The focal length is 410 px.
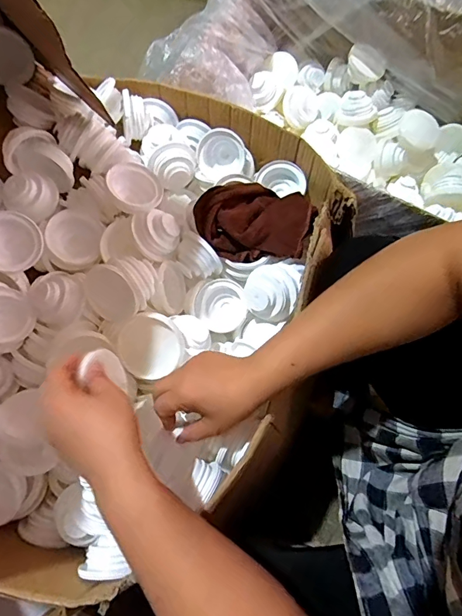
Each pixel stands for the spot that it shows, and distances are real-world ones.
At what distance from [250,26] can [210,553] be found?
2.859 feet

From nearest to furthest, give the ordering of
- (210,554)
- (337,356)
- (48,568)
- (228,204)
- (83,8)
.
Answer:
(210,554)
(337,356)
(48,568)
(228,204)
(83,8)

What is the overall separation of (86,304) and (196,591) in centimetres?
34.0

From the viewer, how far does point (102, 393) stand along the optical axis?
13.71 inches

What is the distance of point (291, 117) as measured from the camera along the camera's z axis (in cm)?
83.5

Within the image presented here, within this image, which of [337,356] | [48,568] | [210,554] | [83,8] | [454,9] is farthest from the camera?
[83,8]

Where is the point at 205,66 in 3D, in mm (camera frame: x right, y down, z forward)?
(-41, -390, 660)

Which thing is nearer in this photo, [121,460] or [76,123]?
[121,460]

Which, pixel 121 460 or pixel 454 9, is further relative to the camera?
pixel 454 9

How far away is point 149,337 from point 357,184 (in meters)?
0.363

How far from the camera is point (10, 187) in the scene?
53.5cm

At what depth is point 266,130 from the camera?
0.589 m

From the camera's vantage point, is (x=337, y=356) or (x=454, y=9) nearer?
(x=337, y=356)

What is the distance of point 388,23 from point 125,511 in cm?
88.5

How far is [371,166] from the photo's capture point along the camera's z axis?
785 millimetres

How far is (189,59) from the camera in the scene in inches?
25.65

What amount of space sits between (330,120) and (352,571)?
0.771 metres

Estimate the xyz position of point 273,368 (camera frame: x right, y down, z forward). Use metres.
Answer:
(0.040, 0.058, 0.389)

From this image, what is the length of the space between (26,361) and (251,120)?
0.445 m

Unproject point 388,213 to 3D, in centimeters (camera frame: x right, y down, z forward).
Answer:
(22.8, -13.6, 59.1)

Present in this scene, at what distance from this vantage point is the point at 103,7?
4.774 ft

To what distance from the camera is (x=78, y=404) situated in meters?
0.334

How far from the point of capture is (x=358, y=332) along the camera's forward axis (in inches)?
14.57
